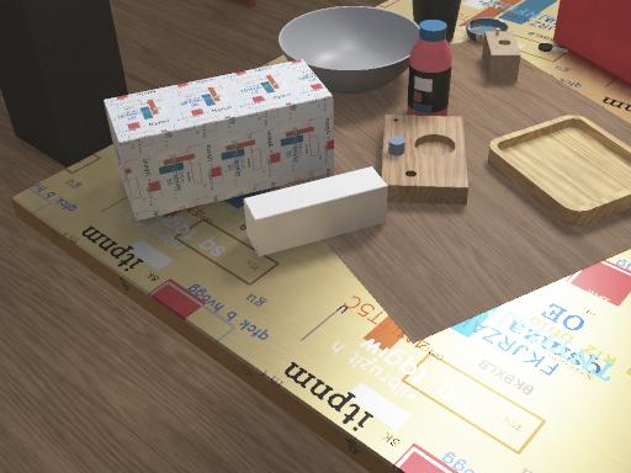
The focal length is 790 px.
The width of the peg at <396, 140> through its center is 1.7 cm.
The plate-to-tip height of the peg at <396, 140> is 1.4 cm.
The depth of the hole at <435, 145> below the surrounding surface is 1.0 cm.
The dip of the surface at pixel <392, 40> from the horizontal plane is 54 degrees.
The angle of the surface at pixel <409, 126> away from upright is 90 degrees.
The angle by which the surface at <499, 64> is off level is 90 degrees.
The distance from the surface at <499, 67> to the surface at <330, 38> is 22.6 cm.
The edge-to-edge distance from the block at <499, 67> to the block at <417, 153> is 13.0 cm.
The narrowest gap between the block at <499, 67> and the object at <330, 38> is 8.7 cm.
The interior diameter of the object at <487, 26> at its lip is 5.4 cm.
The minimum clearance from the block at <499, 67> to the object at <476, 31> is 3.3 cm.
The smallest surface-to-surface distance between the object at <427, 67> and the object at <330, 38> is 1.4 cm.
